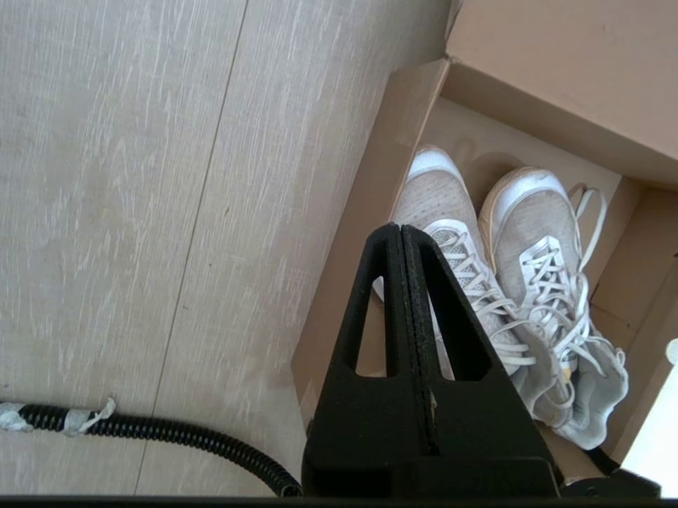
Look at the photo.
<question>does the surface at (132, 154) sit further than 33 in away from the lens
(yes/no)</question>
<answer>no</answer>
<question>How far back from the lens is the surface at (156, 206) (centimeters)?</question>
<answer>It's about 41.3 cm away.</answer>
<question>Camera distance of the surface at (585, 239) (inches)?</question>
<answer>It's about 18.1 in away.</answer>
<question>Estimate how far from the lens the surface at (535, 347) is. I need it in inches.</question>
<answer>It's about 15.0 in away.</answer>
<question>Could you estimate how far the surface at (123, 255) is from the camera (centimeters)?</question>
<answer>Around 42.2 cm.</answer>
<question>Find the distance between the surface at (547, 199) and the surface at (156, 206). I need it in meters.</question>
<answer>0.348 m</answer>
